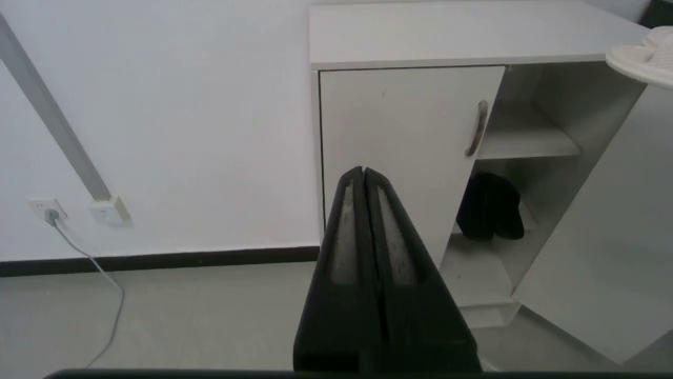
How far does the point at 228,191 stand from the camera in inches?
31.72

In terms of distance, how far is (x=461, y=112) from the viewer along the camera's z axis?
42.3cm

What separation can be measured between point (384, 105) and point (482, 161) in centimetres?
46.7

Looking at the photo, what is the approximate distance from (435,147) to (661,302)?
46.5 centimetres

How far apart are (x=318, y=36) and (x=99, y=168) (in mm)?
594

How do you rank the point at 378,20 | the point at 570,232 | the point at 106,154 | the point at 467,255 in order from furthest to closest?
1. the point at 467,255
2. the point at 106,154
3. the point at 570,232
4. the point at 378,20

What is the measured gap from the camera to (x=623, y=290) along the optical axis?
58.1 centimetres

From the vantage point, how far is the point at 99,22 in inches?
21.78

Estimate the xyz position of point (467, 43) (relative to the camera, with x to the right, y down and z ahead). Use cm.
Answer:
(15.7, -17.7, 40.2)

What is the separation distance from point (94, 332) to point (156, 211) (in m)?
0.34

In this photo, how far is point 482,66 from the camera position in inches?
15.14

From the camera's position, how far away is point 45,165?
0.73m

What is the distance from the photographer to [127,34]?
56.6cm

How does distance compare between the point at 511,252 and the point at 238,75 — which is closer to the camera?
the point at 238,75

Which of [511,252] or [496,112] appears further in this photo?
[511,252]

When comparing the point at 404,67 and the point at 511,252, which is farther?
the point at 511,252

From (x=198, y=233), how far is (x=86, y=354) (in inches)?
14.68

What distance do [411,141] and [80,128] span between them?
2.105 feet

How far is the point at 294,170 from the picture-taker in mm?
774

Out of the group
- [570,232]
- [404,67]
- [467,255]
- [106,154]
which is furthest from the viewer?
[467,255]

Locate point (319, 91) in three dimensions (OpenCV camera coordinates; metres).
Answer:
(-0.016, -0.115, 0.384)

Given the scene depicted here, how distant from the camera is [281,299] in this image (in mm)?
909

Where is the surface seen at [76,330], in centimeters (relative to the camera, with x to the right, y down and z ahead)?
(-64.0, 33.6, 85.7)
